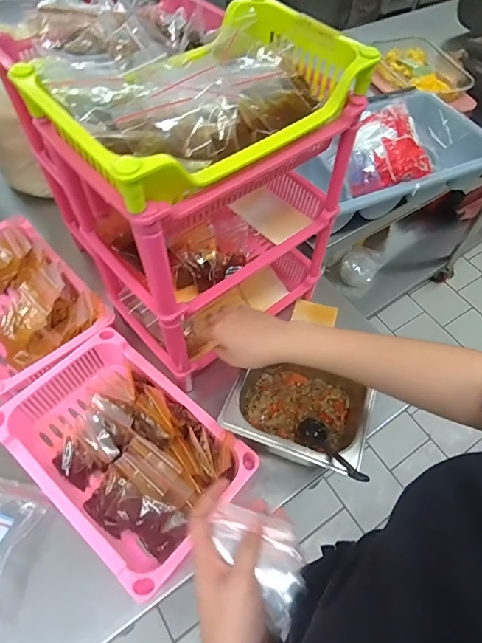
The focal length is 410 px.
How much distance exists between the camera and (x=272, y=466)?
0.60m

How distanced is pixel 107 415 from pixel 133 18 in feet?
1.55

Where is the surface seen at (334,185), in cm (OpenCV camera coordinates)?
(12.4, -17.8, 53.4)

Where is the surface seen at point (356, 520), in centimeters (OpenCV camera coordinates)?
(37.7, 64.5, 133.8)

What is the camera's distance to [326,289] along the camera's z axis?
2.359 feet

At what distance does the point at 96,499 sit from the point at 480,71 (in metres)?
1.40

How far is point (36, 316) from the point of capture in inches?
25.24

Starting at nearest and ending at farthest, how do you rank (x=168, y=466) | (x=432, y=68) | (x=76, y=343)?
(x=168, y=466) < (x=76, y=343) < (x=432, y=68)

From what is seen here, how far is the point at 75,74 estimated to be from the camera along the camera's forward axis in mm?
375

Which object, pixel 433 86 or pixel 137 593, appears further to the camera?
pixel 433 86

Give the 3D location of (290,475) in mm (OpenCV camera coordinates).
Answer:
(72, 222, 595)

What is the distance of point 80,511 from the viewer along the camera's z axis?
1.657ft

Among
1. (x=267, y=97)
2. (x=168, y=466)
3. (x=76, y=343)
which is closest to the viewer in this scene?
(x=267, y=97)

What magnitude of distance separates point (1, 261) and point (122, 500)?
464 mm

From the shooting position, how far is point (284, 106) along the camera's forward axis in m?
0.43

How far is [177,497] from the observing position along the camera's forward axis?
50.7 cm

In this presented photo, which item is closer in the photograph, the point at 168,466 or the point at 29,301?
the point at 168,466

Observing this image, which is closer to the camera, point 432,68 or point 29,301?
point 29,301

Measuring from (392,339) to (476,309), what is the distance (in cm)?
166.4

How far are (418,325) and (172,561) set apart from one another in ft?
5.02

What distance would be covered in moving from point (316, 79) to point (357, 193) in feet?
1.27

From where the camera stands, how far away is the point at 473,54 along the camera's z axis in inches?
45.70

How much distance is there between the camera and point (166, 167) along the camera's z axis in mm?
317
